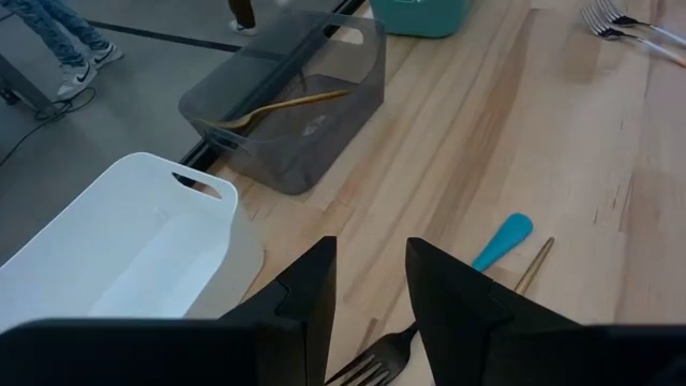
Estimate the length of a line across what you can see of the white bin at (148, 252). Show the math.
Actual size ≈ 16.3 cm
Opposite edges: (26, 245), (250, 230)
Size in the image = √((250 - 26)² + (245 - 230)²) = 225 px
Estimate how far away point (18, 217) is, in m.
1.624
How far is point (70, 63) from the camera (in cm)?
225.2
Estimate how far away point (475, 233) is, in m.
0.286
